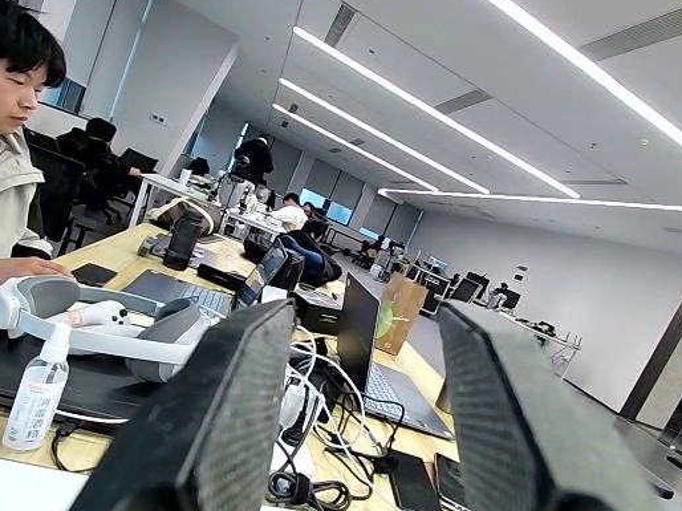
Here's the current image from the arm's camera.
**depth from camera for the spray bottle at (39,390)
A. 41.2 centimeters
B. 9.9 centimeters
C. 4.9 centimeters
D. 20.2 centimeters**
A.

